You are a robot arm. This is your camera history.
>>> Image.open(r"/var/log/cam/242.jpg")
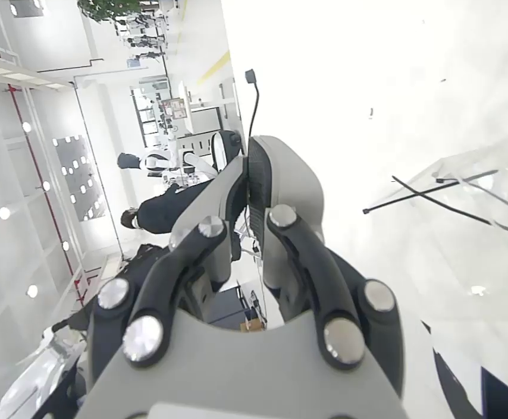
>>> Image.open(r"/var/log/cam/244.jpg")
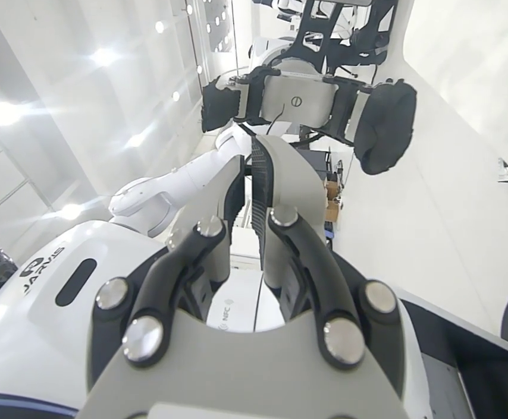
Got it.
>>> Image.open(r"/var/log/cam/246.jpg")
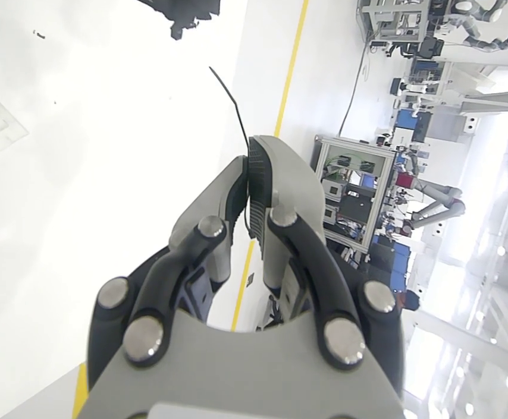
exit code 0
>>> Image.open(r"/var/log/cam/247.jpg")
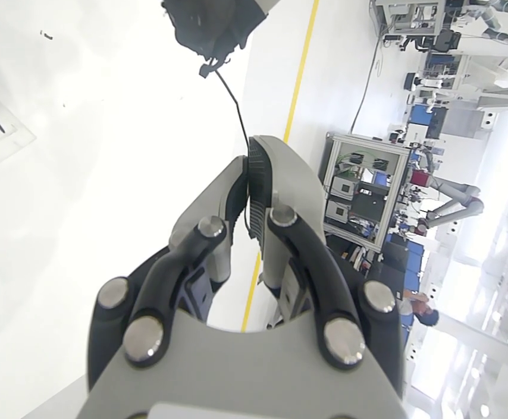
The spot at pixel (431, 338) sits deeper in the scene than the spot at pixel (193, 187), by 5.2m.
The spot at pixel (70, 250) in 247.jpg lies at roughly 0.4m from the camera.
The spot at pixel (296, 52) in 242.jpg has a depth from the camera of 0.3m.
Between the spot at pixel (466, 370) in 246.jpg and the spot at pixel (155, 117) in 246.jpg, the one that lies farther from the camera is the spot at pixel (466, 370) in 246.jpg.
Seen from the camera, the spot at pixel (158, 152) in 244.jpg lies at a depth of 5.9m.
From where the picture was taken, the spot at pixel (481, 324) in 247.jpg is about 5.6m away.
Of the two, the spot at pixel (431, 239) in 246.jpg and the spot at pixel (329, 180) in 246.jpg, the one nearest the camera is the spot at pixel (329, 180) in 246.jpg.
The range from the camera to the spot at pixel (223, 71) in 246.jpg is 0.5m.
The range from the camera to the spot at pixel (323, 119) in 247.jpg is 2.9m.
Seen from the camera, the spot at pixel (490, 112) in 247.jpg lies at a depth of 5.0m.
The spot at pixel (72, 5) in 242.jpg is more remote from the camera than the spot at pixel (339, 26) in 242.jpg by 4.5m.
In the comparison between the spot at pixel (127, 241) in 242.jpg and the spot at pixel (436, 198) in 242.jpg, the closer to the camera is the spot at pixel (436, 198) in 242.jpg.
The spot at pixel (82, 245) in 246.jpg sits 0.4m from the camera.
